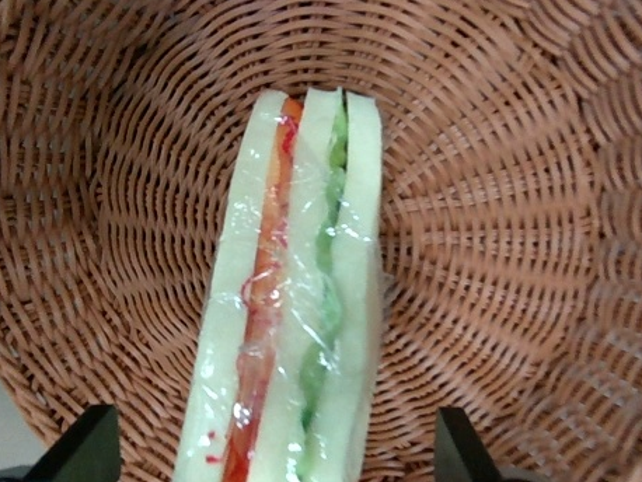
Estimate how far the basket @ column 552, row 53 sits to the left or right of the gripper tips. -> 94 millimeters to the right
how far forward along the tool axis is the basket relative to the finger tips -> 50 millimeters
Vertical offset of the basket w.r.t. gripper axis, gripper frame. -> 115 millimeters up
